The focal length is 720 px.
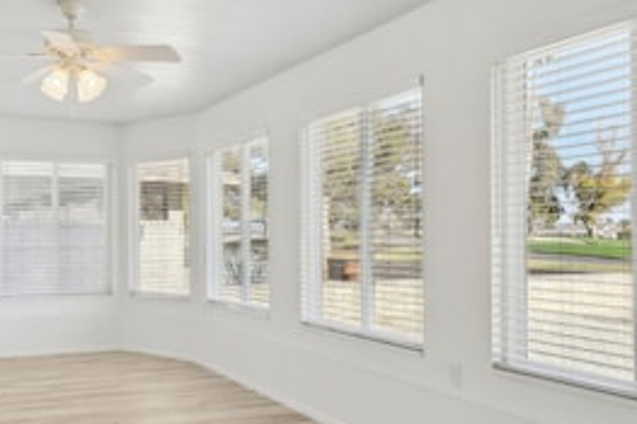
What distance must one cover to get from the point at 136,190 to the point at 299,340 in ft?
10.8

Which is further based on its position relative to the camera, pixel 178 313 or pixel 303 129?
pixel 178 313

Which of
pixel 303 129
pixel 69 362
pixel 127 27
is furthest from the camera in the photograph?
pixel 69 362

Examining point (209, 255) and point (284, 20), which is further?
point (209, 255)

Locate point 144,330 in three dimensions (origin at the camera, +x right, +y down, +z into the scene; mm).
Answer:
(-1976, 1334, 7860)

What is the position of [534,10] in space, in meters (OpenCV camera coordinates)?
(0.97, -0.93, 3.60)

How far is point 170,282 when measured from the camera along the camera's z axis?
7726mm

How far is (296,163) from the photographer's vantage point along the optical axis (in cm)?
563

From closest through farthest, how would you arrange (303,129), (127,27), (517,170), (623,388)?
(623,388) → (517,170) → (127,27) → (303,129)

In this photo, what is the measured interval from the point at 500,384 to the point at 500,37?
5.63ft

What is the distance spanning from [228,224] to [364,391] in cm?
265

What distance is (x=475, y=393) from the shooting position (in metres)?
3.88

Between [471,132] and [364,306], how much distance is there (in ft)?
4.89

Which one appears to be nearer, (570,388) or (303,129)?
(570,388)

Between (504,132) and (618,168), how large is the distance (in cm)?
66

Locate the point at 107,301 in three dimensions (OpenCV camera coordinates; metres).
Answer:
(-2.43, 1.03, 7.99)

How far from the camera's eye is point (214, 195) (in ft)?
23.4

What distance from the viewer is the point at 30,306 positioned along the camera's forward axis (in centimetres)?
752

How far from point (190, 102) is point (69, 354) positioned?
3075mm

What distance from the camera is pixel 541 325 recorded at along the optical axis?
11.8 ft

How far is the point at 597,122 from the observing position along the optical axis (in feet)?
11.0

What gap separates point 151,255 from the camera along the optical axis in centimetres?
789

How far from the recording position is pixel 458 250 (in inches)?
158
